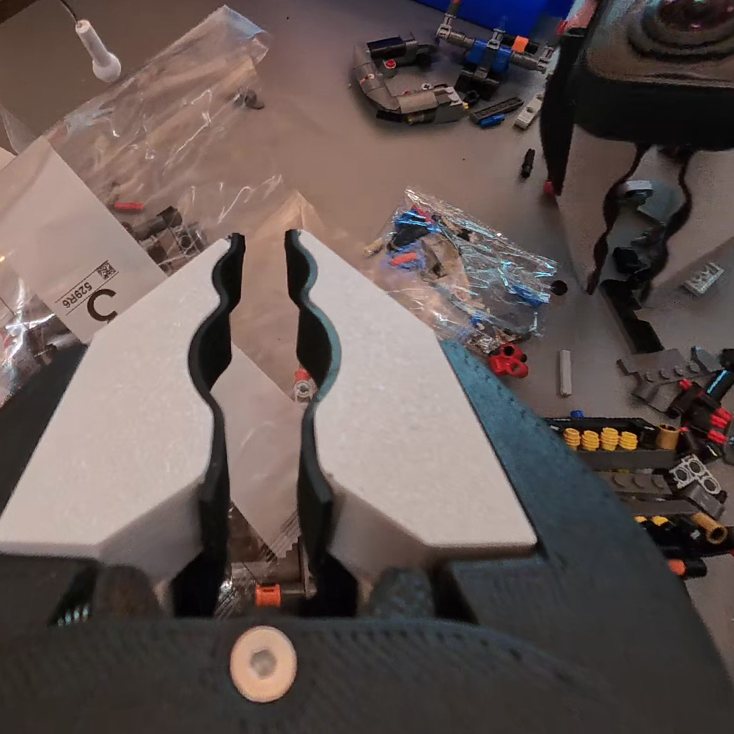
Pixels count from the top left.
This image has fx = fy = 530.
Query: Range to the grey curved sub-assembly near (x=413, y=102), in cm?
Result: 32.0 cm.
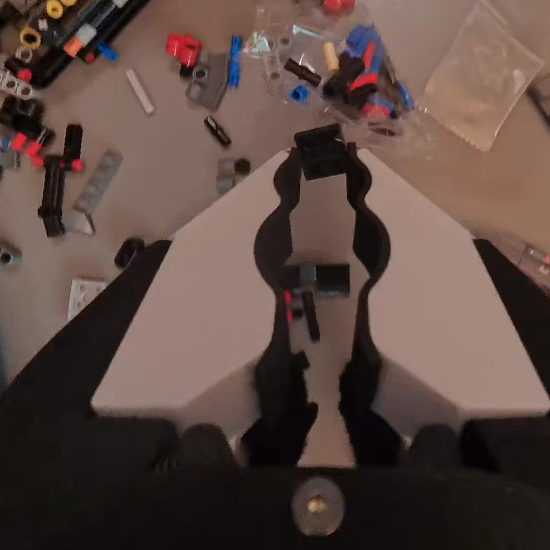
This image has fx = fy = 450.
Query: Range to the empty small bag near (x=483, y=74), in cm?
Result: 19.9 cm.
